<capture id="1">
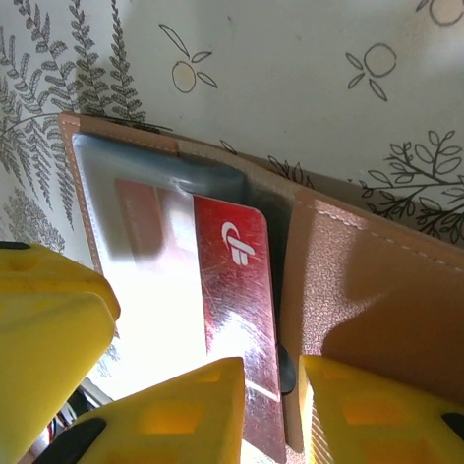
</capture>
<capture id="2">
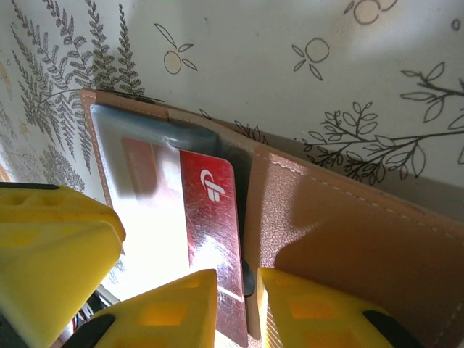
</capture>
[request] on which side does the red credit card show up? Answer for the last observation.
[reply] left
